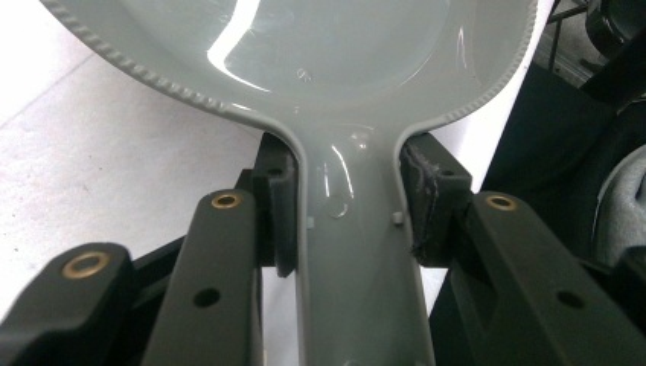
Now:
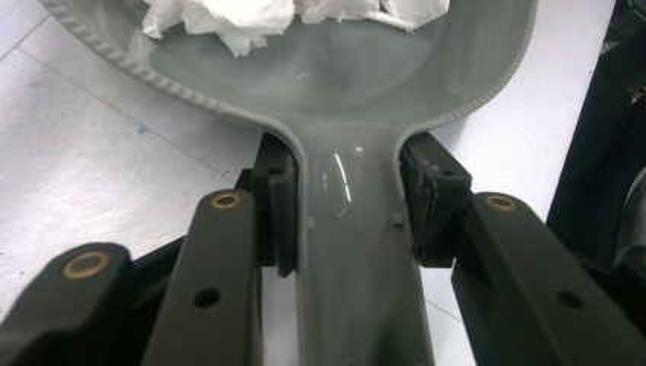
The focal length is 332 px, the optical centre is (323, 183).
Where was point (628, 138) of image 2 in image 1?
[604, 141]
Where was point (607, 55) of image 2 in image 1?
[591, 79]
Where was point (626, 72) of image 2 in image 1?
[610, 92]
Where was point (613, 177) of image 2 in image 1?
[589, 173]
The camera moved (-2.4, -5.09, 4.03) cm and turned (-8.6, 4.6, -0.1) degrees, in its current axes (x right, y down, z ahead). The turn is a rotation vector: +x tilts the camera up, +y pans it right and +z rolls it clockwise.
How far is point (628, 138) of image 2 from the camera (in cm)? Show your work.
Match in image 1: (604, 141)
Lens distortion: small
Corrected for the turn = (604, 141) rotated by (8.6, -4.6, 0.1) degrees = (568, 94)
Parallax in x = 568 - 628 = -60 px
Pixels from centre = 568 - 323 = 245 px
Depth = (focal length * move right - pixels from centre * move ahead) / parallax = (332 * (-2.4) - 245 * 4.03) / (-60) = (-796.8 - 987.35) / (-60) = -1784.15 / (-60) = 29.7 cm
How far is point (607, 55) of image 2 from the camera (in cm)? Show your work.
Match in image 1: (591, 79)
Lens distortion: small
Corrected for the turn = (591, 79) rotated by (8.6, -4.6, 0.1) degrees = (564, 30)
Parallax in x = 564 - 607 = -43 px
Pixels from centre = 564 - 323 = 241 px
Depth = (focal length * move right - pixels from centre * move ahead) / parallax = (332 * (-2.4) - 241 * 4.03) / (-43) = (-796.8 - 971.23) / (-43) = -1768.03 / (-43) = 41.1 cm
